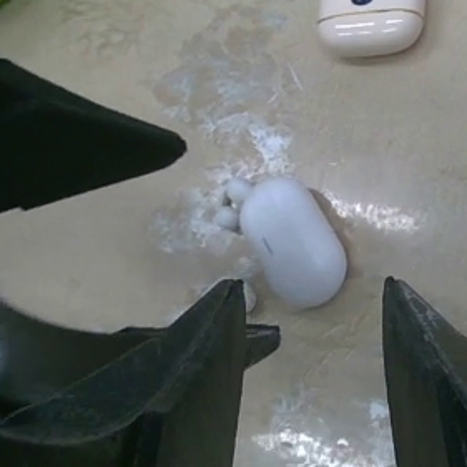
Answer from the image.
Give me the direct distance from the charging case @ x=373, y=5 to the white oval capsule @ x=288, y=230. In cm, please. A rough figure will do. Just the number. 11
